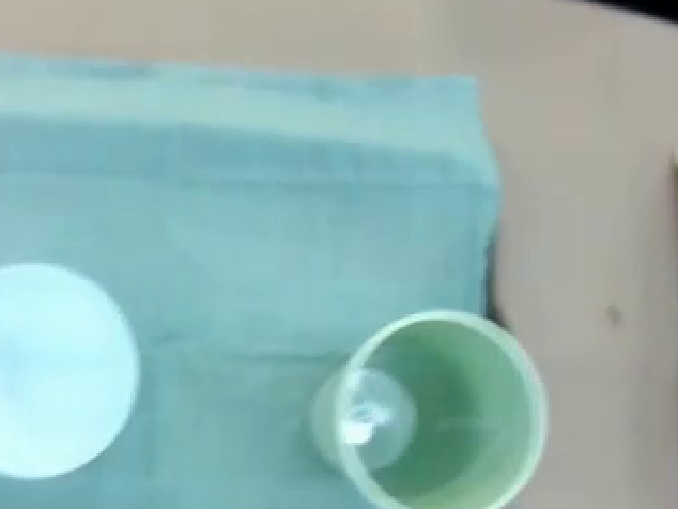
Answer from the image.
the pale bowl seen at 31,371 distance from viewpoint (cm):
41.0
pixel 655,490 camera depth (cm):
53.5
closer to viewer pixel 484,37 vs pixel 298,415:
pixel 298,415
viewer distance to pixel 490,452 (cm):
37.7
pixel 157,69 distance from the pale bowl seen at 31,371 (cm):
21.3
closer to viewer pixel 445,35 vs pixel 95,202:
pixel 95,202
